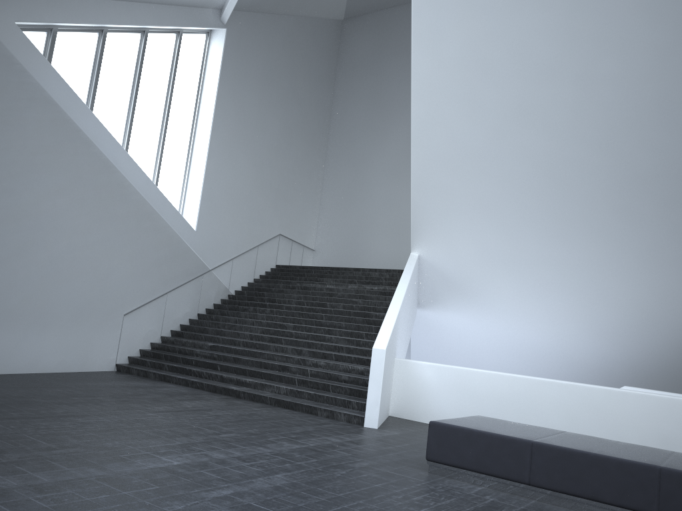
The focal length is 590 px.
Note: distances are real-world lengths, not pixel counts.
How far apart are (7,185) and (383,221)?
46.5 ft

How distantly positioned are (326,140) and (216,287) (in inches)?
384

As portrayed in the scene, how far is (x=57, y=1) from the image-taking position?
11118 mm

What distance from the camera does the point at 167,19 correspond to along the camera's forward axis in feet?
46.6

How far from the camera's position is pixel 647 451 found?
6241mm

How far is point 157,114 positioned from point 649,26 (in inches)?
442

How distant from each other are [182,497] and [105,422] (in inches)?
121

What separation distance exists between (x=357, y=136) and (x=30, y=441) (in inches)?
771

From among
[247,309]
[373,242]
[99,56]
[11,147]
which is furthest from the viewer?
[373,242]

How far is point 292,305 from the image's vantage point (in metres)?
15.8

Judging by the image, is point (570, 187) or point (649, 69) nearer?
point (649, 69)

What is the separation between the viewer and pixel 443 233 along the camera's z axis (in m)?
14.2

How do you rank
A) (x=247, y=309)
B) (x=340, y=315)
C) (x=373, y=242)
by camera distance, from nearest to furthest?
(x=340, y=315)
(x=247, y=309)
(x=373, y=242)

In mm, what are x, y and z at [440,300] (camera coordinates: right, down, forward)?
(2717, 1227, 16118)

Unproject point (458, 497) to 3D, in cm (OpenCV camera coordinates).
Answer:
(113, 232, 566)

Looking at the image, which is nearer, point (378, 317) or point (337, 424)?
point (337, 424)

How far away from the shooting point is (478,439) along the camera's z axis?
20.7 feet

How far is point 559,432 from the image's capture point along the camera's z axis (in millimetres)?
7015

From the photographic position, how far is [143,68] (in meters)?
14.4

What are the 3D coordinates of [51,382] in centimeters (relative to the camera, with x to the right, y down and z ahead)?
(-498, 220, 1017)

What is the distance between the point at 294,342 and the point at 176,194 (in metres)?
5.70

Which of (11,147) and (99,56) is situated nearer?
(11,147)

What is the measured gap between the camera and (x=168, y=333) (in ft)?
49.6
